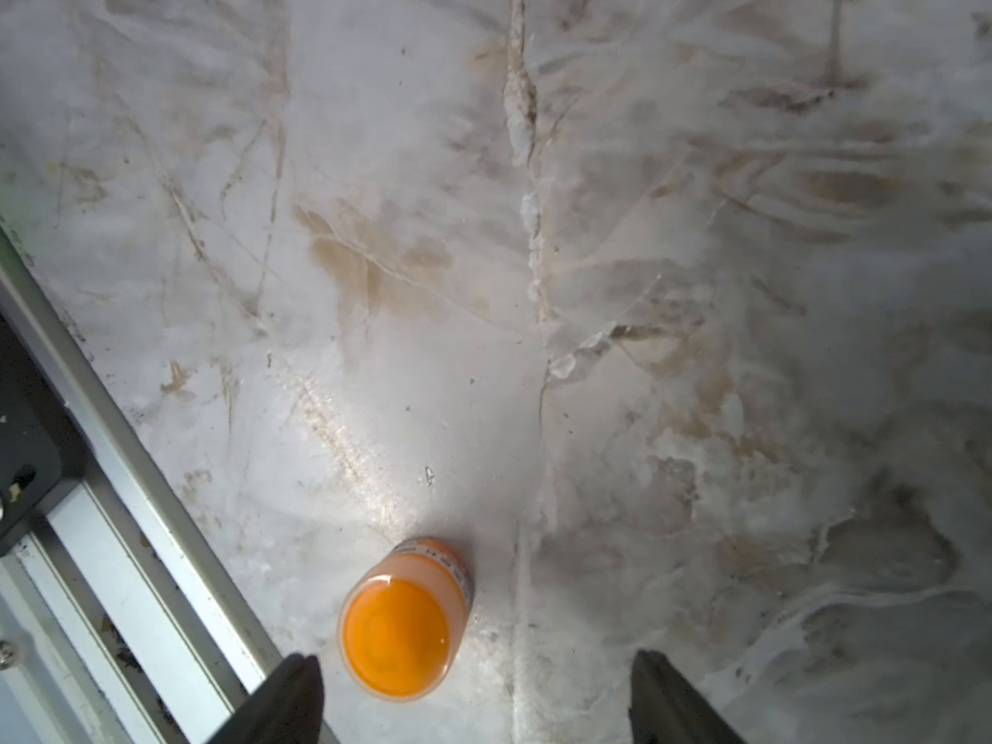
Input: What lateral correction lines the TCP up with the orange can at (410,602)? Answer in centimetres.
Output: left by 1.8 cm
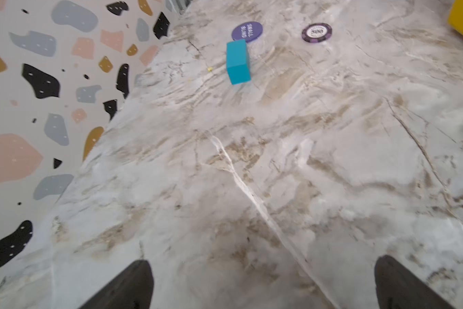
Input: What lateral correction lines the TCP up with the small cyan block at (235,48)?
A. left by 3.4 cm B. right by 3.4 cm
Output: A.
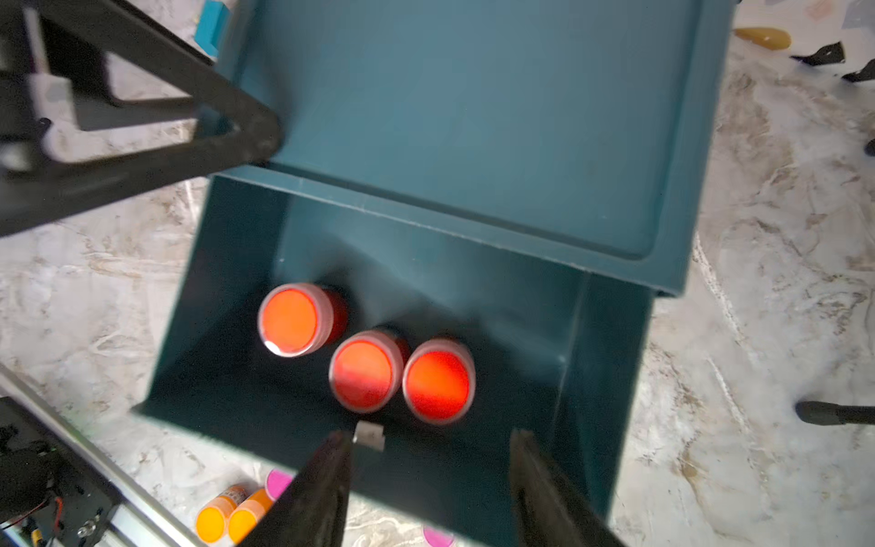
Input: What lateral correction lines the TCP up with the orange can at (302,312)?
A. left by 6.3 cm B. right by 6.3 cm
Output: A.
